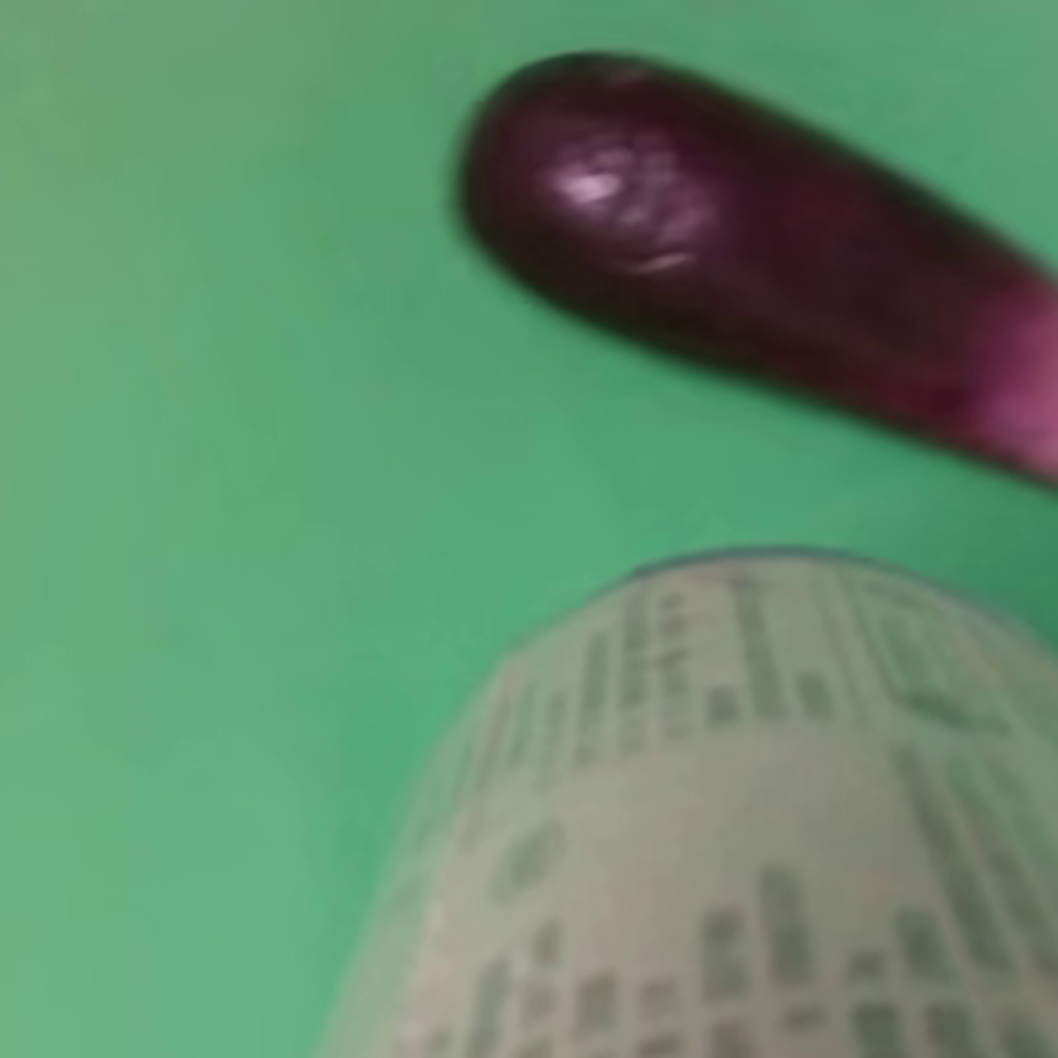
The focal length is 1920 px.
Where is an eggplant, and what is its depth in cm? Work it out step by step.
Position in the image: (831, 283)
Edge pixels: (856, 416), (942, 201)
Apparent size = sqrt((942 - 856)^2 + (416 - 201)^2) = 232 px
Real size ≈ 3.9 cm
Depth = focal length * real size / apparent size = 1920 * 3.9 / 232 = 32.3 cm
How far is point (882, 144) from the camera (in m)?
0.36
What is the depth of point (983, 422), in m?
0.34
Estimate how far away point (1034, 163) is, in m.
0.37
